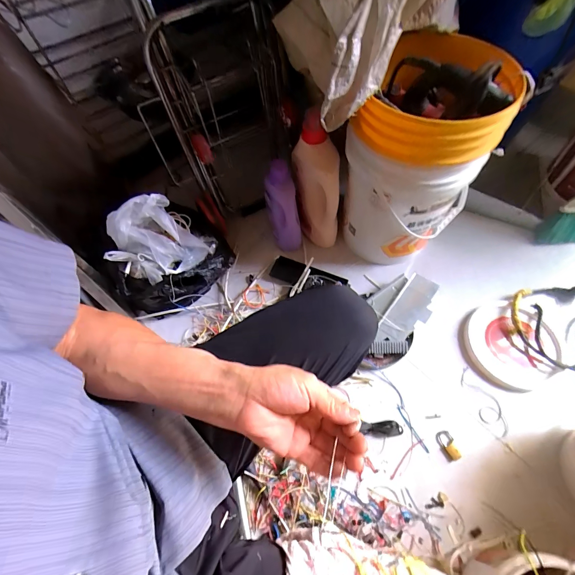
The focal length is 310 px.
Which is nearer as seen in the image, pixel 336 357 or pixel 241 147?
pixel 336 357

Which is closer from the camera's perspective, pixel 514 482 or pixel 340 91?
pixel 340 91

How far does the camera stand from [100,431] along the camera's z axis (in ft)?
0.926

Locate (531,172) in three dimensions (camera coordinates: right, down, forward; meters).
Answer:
(0.880, -0.414, 1.131)

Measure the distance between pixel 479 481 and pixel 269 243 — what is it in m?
0.810

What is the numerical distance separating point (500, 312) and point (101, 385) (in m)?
0.904

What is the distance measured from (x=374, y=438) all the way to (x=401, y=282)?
0.401 m

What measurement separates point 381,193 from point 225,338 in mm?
500

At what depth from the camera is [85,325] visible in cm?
35.2

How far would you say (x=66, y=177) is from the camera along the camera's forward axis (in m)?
0.773

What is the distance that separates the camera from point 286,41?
1.959ft

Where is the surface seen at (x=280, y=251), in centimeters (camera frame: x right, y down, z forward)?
(-2.2, -11.7, 103.1)

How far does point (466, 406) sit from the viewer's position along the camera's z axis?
2.405ft

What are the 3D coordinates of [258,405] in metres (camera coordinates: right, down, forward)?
(-0.028, 0.113, 0.302)

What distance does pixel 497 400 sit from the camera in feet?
2.416

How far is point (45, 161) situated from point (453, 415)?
1.118m

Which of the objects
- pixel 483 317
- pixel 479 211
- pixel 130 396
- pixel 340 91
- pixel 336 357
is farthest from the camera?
pixel 479 211

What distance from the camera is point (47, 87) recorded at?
2.194ft

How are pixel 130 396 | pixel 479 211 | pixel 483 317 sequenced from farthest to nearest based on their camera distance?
pixel 479 211, pixel 483 317, pixel 130 396

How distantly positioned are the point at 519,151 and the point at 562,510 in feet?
3.480

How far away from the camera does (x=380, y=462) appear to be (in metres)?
0.690

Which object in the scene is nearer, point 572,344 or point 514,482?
point 514,482

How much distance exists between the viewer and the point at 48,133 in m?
0.696
